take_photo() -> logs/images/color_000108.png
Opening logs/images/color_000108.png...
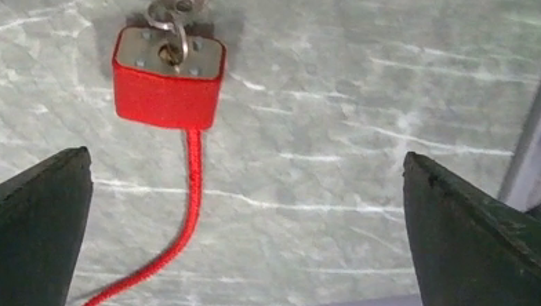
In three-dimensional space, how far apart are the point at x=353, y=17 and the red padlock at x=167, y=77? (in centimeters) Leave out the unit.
6.3
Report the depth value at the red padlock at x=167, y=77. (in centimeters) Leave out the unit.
17.8
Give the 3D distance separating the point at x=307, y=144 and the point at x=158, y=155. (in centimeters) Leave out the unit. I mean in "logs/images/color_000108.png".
6.2
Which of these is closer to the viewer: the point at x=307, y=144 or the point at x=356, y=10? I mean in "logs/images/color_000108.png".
point at x=356, y=10
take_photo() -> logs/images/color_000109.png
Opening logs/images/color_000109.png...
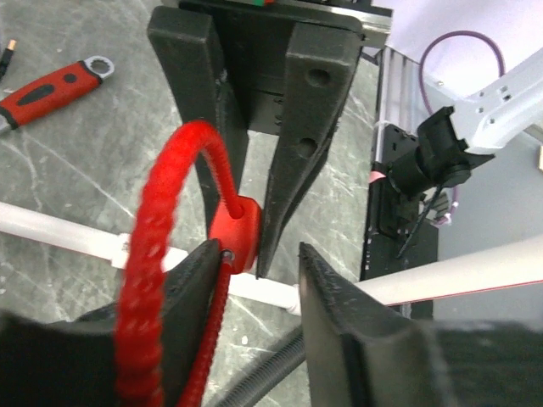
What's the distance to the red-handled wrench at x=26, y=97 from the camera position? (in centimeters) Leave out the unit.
37.0
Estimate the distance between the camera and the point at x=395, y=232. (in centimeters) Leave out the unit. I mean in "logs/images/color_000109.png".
51.9
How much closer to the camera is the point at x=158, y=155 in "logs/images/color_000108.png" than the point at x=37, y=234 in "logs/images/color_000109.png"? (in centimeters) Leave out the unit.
7.4
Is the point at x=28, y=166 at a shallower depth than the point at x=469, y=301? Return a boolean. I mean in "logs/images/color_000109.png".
true
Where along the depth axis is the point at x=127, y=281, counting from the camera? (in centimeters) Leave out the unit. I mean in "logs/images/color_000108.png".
35.5
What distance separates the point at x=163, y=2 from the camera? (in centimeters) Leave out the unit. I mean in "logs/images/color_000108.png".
17.7
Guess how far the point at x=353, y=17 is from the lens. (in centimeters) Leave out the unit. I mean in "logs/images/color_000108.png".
18.9
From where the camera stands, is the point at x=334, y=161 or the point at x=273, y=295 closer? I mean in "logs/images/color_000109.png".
point at x=273, y=295
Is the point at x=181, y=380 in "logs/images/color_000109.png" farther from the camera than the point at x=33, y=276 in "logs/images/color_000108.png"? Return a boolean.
false
